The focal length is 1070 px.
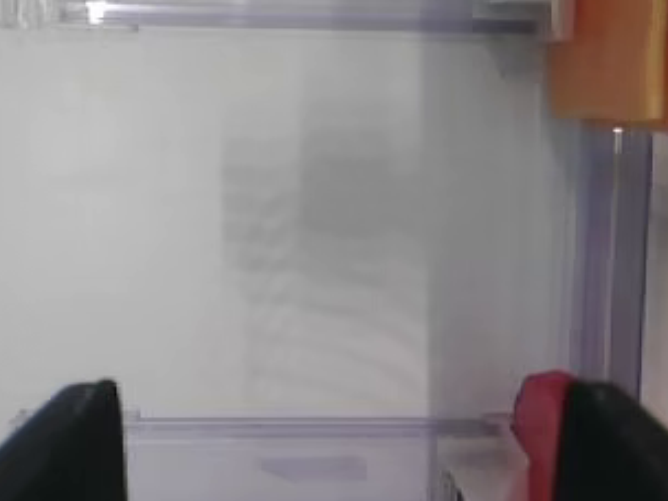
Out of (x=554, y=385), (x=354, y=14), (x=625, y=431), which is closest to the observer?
(x=625, y=431)

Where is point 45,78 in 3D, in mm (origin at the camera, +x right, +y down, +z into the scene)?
(-83, -50, 308)

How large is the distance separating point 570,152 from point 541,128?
0.01 meters

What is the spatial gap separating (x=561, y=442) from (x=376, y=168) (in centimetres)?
20.6

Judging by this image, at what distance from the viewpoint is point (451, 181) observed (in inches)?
12.55

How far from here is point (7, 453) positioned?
0.328 ft

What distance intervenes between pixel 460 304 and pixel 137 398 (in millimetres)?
101

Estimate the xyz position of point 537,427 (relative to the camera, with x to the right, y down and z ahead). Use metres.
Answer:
(0.053, 0.046, 0.285)

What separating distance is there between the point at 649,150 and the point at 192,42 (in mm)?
138

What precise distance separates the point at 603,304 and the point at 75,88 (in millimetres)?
169

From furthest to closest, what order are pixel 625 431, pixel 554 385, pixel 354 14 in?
pixel 354 14
pixel 554 385
pixel 625 431

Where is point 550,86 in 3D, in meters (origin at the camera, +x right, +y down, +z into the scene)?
(0.062, -0.047, 0.305)

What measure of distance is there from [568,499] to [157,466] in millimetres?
233

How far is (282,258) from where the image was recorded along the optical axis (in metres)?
0.32

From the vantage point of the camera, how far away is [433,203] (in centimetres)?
32.0

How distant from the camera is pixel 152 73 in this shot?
1.015ft

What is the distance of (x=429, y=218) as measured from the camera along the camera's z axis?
1.052ft

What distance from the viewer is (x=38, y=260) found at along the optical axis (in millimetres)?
317

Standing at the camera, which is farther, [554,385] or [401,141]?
[401,141]

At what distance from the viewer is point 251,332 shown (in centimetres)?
32.4

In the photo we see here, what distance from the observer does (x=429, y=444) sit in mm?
333

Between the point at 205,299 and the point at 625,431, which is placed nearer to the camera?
the point at 625,431

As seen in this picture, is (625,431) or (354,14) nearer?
(625,431)
